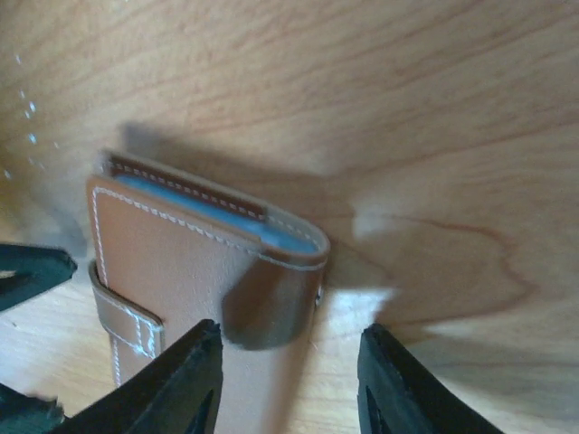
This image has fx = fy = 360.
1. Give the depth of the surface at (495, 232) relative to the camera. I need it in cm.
Roughly 7.0cm from the viewpoint.
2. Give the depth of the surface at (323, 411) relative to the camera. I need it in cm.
Roughly 11.8cm from the viewpoint.
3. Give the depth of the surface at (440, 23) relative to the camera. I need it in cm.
Roughly 6.2cm from the viewpoint.
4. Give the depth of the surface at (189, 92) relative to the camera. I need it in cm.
Roughly 9.6cm from the viewpoint.
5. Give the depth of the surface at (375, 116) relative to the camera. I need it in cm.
Roughly 7.3cm from the viewpoint.
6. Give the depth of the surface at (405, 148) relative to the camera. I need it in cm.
Roughly 7.3cm from the viewpoint.
